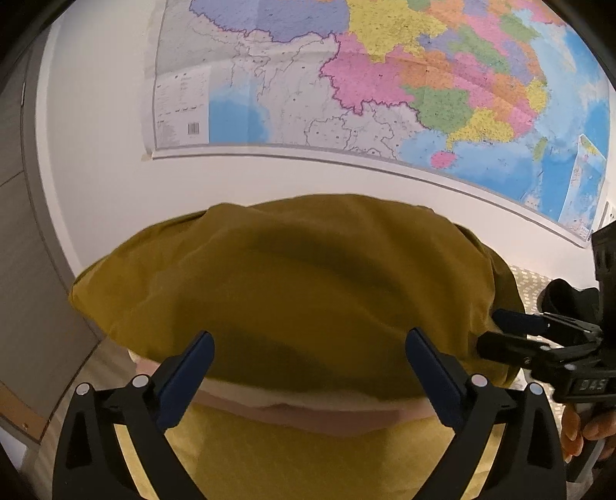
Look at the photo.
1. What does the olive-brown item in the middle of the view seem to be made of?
It seems to be made of soft fabric.
2. Could you estimate how far the point at [305, 309] is from the camera? A rough figure will do.
Around 141 millimeters.
3. Which one is less deep in the scene, the point at [306, 150] or the large olive-yellow garment near [300, 284]?
The large olive-yellow garment near [300, 284].
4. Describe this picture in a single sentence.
A gripper with two dark jaws is in front of a heap of cloth topped by an olive-brown piece, with a colourful map on the white wall behind and part of a hand at the right.
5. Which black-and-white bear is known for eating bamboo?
The giant panda
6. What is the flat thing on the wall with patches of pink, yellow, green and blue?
A map
7. Farther one, the point at [351, 174] or the point at [434, 219]?
The point at [351, 174].
8. Which is nearer in depth, the point at [142, 143] or the large coloured map near [385, 77]?
The large coloured map near [385, 77].
